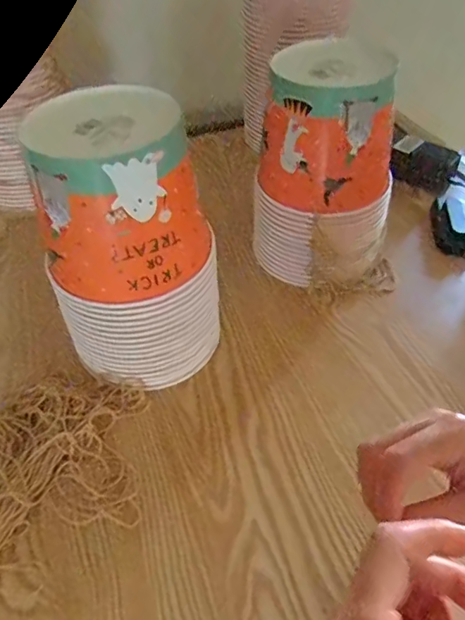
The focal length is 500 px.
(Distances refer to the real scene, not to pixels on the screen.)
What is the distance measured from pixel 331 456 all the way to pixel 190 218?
0.256 meters

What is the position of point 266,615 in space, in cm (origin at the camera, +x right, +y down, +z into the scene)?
(2.6, 23.4, 38.1)

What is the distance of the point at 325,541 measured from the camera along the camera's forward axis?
1.368 ft

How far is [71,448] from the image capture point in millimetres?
468

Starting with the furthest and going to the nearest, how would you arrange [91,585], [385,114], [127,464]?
1. [385,114]
2. [127,464]
3. [91,585]

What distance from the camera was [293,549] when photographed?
1.352ft

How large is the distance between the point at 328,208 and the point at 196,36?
49.1 cm

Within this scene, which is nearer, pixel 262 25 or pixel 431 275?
pixel 431 275

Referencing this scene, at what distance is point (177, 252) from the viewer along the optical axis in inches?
17.00

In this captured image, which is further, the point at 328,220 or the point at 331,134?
the point at 328,220

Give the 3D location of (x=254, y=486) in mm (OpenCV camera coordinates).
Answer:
(20, 159, 449)

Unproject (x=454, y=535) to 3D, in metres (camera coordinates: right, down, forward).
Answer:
(0.091, 0.093, 0.205)

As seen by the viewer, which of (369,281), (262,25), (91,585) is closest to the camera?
(91,585)

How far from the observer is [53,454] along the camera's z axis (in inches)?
18.34

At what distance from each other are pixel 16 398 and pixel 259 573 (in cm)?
29.4

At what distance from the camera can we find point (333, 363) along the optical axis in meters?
0.548

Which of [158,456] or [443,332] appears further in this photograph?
[443,332]

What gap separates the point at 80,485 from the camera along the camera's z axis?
1.487 feet

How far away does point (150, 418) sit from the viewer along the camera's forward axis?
0.501m

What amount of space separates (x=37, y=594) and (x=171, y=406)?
0.195m

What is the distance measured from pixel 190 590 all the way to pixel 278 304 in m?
0.334

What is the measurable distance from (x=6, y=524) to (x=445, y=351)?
473mm

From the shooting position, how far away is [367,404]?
508mm
